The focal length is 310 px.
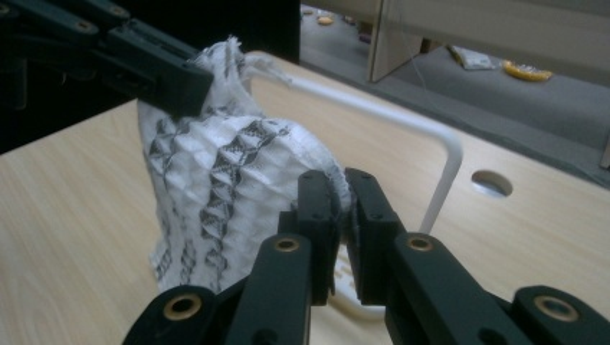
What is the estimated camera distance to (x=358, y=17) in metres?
1.711

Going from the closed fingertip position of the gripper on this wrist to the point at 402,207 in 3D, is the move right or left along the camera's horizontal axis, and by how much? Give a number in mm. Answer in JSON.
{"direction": "right", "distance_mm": 107}

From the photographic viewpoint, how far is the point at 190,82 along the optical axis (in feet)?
0.424

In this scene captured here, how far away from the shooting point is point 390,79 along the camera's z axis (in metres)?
1.837

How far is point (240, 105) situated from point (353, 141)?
0.334m

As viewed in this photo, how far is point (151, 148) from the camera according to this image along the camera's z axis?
13.5 centimetres

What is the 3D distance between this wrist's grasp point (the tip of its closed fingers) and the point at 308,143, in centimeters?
1.9

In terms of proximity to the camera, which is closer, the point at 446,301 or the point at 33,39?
the point at 446,301

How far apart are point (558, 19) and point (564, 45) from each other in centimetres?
10.0

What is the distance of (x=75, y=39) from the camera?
0.363ft

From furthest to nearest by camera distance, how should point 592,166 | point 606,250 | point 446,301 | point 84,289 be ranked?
1. point 592,166
2. point 606,250
3. point 84,289
4. point 446,301

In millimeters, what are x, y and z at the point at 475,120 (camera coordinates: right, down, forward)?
(850, -260, 1547)

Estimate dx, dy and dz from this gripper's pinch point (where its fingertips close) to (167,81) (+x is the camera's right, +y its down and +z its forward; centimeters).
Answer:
(-6.6, -4.4, 1.7)

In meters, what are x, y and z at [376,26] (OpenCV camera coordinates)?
(0.376, -0.763, 1.631)

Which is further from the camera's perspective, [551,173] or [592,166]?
[592,166]

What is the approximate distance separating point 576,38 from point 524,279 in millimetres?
1313

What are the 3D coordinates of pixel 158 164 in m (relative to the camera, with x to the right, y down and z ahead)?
(-0.059, -0.003, 0.128)

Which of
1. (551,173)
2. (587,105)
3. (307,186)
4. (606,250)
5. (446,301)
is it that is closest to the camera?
(446,301)

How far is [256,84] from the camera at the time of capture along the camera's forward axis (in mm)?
584

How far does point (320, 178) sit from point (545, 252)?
0.347 metres

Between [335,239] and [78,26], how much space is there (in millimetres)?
119

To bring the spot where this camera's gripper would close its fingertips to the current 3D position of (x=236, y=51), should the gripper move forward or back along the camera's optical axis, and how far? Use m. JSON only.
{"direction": "forward", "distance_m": 0.025}

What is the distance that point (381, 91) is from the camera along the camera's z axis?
1.752 metres

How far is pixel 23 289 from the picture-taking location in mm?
300

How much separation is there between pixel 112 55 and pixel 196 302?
11.3 centimetres

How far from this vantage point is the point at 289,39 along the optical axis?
1500mm

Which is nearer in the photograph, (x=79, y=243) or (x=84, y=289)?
(x=84, y=289)
